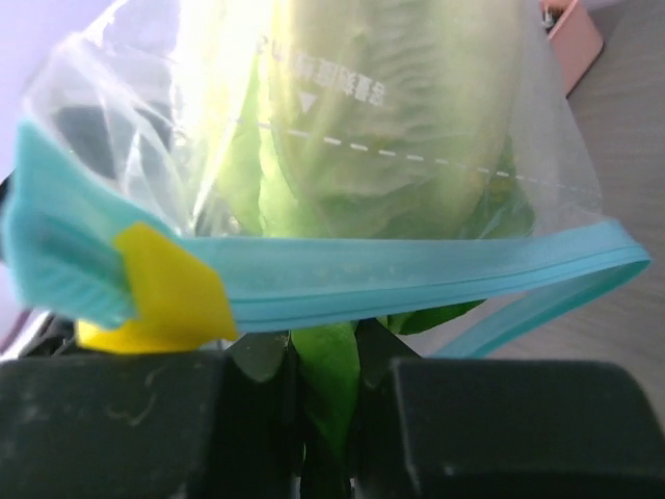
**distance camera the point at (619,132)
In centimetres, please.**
Roughly 44.9 centimetres.

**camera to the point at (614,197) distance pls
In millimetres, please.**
Approximately 418 millimetres.

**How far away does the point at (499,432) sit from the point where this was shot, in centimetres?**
3.1 centimetres.

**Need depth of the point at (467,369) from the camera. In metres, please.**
I'd estimate 0.037 metres.

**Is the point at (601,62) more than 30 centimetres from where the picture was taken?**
yes

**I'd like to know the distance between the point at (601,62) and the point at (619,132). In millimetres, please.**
It comes to 131 millimetres.

